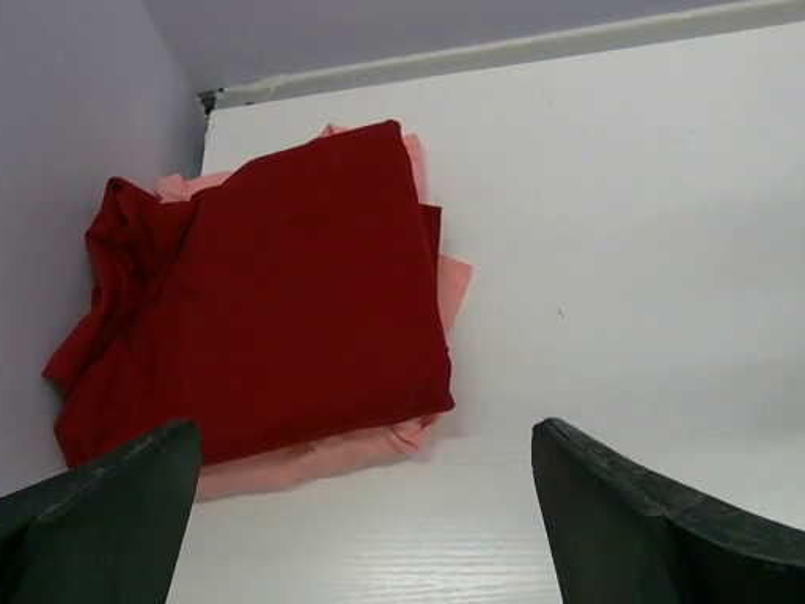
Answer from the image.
### What forward advance puts the fingertips level with the pale pink t-shirt near (274, 471)? (Unit: meters)
0.106

### Must the jaws be moved left so they line up with the pale pink t-shirt near (274, 471)? Return a boolean.
True

